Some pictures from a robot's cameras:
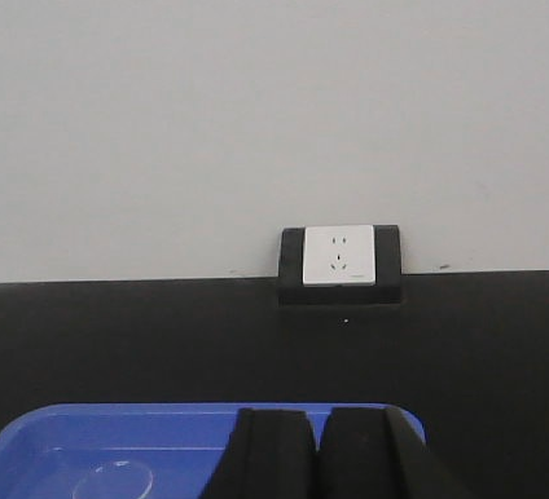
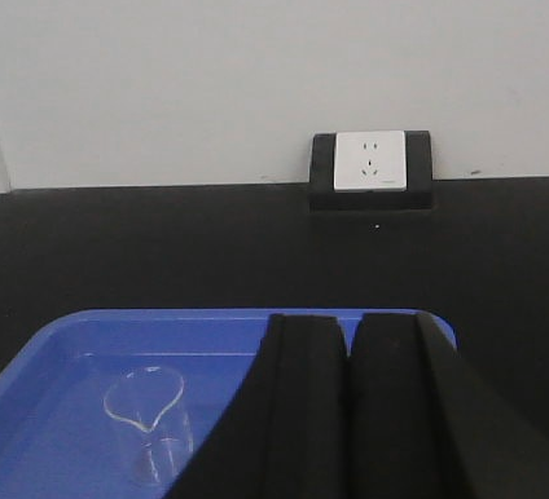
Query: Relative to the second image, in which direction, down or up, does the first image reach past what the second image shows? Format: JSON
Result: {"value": "up"}
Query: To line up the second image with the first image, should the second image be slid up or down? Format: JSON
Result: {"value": "down"}
